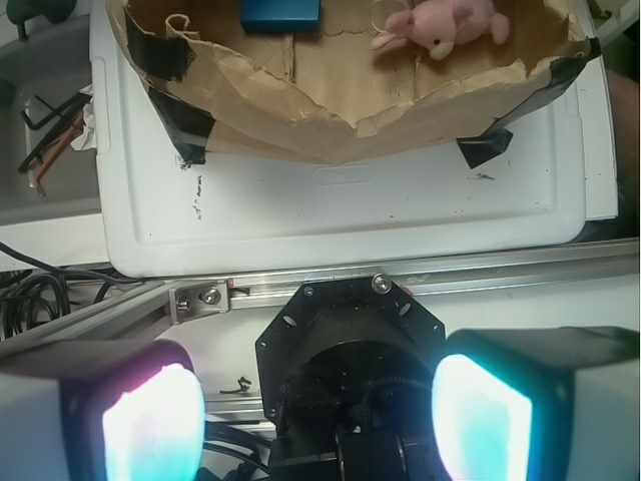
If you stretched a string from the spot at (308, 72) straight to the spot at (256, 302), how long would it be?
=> I get 18.2 centimeters.
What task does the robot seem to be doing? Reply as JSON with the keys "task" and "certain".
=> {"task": "picking or placing items in an open brown paper container", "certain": false}
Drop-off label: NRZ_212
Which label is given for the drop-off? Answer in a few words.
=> NRZ_212
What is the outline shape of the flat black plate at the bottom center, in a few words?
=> Roughly octagonal
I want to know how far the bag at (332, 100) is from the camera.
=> That's 24.8 centimeters.
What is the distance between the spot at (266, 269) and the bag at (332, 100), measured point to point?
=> Best guess: 13.8 centimeters.
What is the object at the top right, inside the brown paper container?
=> It is a pink stuffed animal toy.
